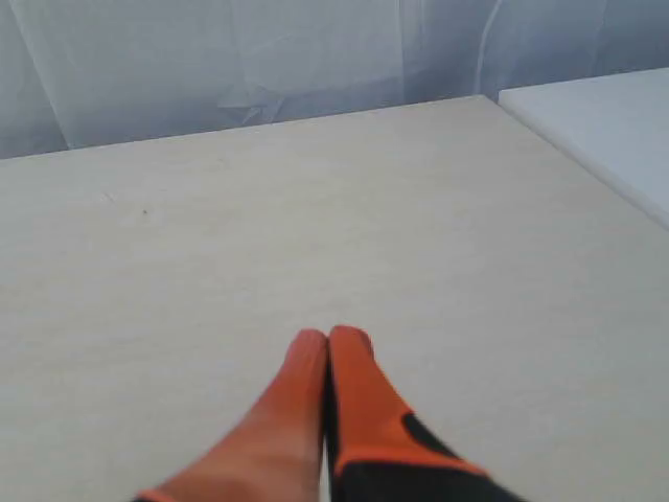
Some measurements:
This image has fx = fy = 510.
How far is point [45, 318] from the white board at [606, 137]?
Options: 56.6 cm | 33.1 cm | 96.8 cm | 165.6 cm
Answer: 56.6 cm
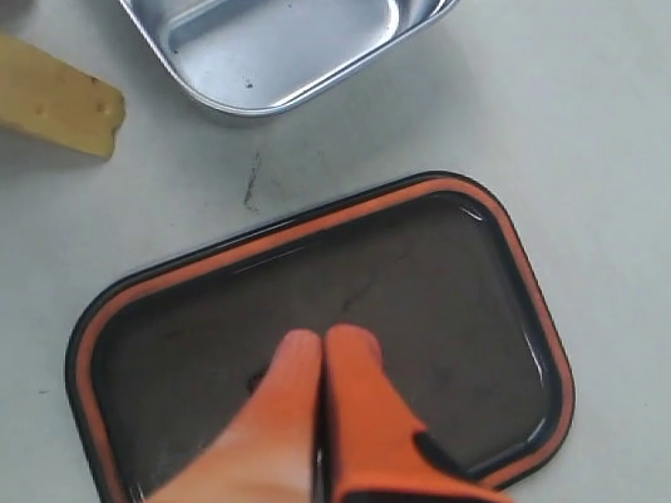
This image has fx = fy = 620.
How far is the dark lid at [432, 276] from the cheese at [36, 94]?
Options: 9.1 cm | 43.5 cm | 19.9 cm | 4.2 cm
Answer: 19.9 cm
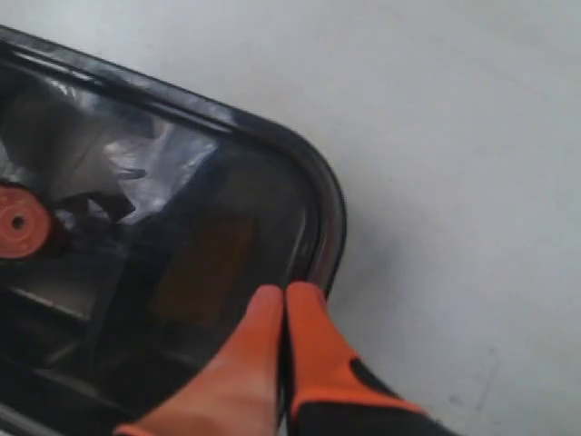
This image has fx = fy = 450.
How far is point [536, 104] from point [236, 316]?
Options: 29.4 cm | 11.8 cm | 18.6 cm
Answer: 18.6 cm
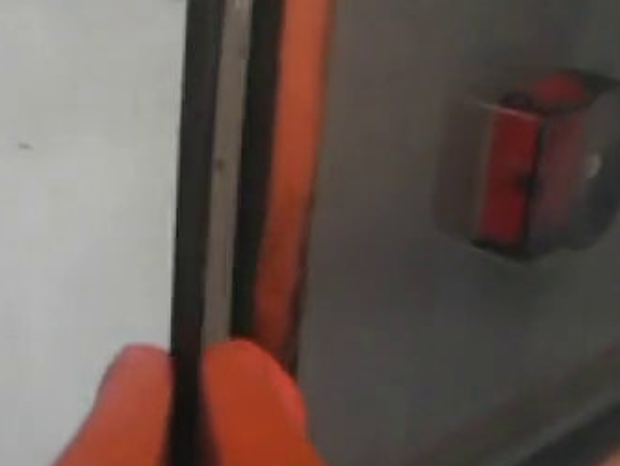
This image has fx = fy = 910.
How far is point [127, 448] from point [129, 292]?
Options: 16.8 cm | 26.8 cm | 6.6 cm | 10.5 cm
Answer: 16.8 cm
